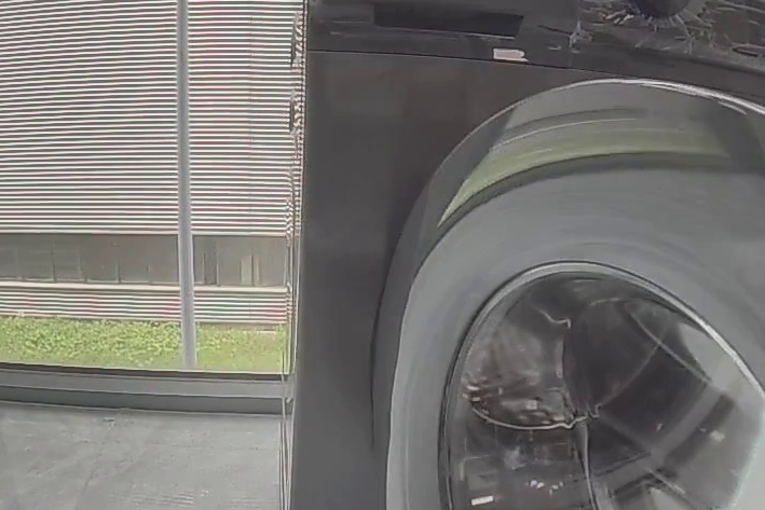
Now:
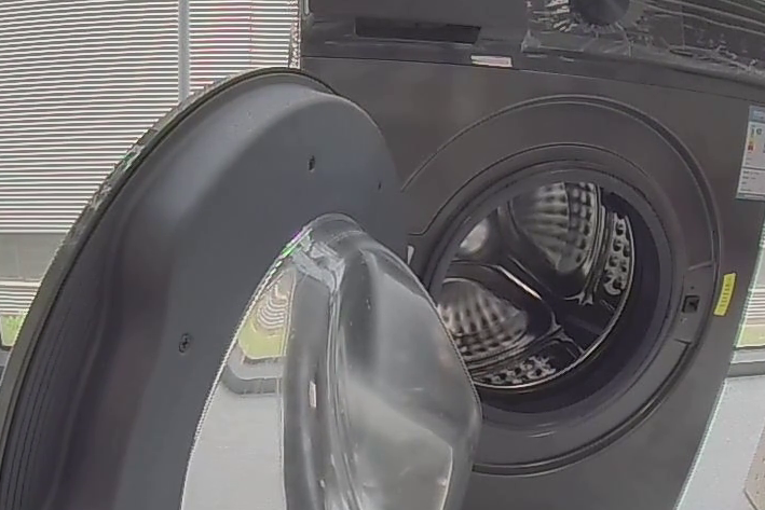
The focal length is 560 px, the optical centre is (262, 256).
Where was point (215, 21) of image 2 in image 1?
[214, 17]
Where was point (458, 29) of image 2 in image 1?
[493, 18]
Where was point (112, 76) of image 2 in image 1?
[103, 75]
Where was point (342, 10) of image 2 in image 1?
out of view
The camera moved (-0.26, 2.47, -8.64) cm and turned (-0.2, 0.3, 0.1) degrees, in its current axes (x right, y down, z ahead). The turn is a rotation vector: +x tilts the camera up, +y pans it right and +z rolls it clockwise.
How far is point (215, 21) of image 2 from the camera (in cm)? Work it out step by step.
Match in image 1: (214, 17)
Lens distortion: too large to triangulate
Depth ≈ 112.0 cm
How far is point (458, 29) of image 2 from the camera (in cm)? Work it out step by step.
Match in image 1: (493, 18)
Lens distortion: too large to triangulate
Depth ≈ 49.1 cm
